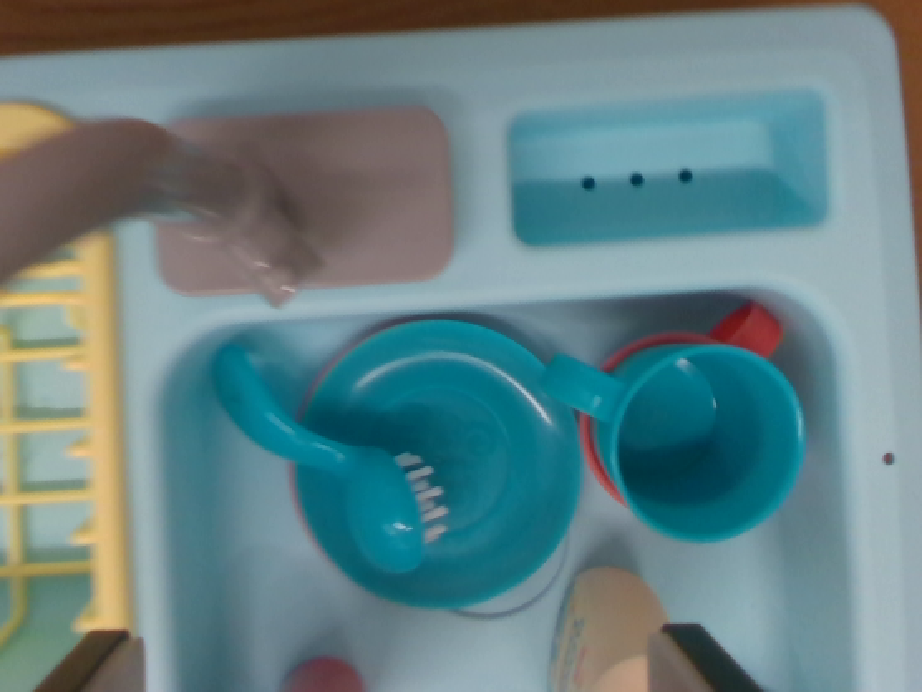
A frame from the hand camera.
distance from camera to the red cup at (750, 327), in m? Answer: 0.320 m
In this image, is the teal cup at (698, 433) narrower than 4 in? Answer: yes
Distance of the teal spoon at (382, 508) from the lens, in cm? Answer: 32.0 cm
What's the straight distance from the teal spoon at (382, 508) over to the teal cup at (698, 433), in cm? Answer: 10.7 cm
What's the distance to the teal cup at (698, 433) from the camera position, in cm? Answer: 33.4 cm
